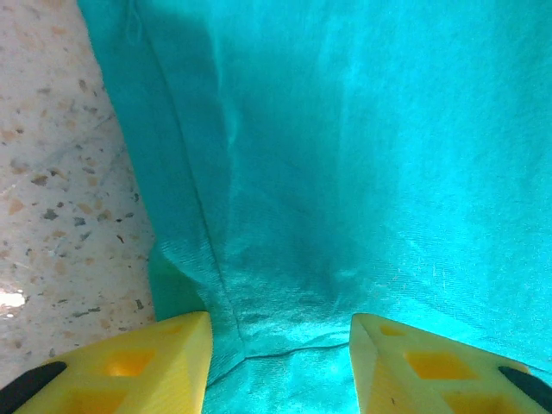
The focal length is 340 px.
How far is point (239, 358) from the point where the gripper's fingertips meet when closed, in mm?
22

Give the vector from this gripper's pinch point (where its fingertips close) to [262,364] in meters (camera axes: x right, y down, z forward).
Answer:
(-0.006, 0.018, 0.017)

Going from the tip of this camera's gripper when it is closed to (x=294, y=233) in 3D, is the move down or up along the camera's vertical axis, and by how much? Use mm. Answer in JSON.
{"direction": "up", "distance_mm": 26}

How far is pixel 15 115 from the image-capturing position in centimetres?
7.1

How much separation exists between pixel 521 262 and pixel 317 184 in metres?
0.103

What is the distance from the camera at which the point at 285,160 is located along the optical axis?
9.5 centimetres

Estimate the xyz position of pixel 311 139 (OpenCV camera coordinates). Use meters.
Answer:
(0.010, -0.019, 0.097)

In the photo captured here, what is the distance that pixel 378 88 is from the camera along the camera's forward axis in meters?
0.101

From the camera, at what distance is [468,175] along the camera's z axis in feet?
0.397

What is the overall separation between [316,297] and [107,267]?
0.199 feet

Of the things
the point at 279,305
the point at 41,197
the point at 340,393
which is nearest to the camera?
the point at 41,197

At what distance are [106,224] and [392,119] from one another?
8.8 centimetres

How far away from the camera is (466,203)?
0.123 meters

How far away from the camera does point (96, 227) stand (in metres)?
0.082

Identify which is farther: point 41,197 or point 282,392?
point 282,392

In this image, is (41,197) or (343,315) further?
(343,315)

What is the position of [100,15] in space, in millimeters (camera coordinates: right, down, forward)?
(-38, -41, 71)

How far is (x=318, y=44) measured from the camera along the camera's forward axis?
0.296 ft

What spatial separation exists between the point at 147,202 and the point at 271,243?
0.117ft

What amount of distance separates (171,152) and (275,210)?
0.106 ft

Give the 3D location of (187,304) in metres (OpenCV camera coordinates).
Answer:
(-0.025, 0.027, 0.094)

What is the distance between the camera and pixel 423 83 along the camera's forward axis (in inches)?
4.20

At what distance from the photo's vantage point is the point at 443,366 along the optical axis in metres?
0.070

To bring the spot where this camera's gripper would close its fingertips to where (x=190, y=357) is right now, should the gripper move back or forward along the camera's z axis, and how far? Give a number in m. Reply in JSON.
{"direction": "back", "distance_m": 0.018}

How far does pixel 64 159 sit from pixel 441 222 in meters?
0.118

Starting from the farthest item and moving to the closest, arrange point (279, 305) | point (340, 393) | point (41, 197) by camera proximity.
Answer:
point (340, 393), point (279, 305), point (41, 197)

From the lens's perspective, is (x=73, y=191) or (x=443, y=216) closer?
(x=73, y=191)
